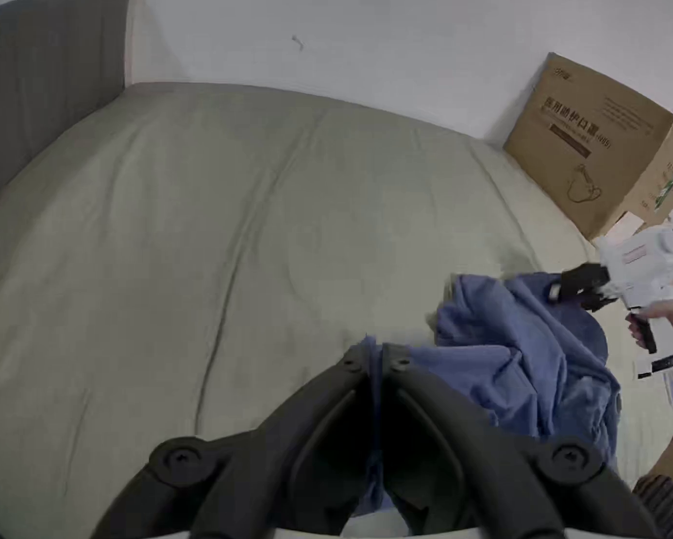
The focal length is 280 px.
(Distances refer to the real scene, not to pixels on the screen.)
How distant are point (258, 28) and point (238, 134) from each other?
454 millimetres

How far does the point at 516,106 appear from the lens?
83.3 centimetres

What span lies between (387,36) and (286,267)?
2.689 ft

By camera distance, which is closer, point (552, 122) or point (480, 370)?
point (480, 370)

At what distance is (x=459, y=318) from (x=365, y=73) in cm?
82.9

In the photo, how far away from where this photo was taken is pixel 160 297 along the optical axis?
252mm

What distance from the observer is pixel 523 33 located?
58.1 centimetres

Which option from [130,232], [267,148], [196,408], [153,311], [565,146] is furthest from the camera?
[565,146]

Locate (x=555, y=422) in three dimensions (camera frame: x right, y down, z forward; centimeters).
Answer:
(23.7, 18.6, 21.7)

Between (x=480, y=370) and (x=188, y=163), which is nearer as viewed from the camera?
(x=480, y=370)

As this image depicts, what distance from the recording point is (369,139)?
614 mm

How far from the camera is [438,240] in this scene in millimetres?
408

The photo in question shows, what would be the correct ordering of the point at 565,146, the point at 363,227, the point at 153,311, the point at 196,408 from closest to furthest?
the point at 196,408
the point at 153,311
the point at 363,227
the point at 565,146

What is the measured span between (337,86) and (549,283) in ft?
2.744

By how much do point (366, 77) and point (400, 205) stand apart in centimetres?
60.3

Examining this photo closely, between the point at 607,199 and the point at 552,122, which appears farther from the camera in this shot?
the point at 552,122

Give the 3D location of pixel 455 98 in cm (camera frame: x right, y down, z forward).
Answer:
(42.9, -62.7, 81.8)

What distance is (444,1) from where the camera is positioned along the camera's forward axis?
535mm

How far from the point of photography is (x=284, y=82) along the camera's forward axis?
2.464 feet

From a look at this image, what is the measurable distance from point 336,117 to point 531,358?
2.308 feet

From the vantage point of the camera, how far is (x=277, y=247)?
1.087ft

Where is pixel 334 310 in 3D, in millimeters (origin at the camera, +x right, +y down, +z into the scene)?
(-3, 43, 293)

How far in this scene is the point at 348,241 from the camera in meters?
0.364
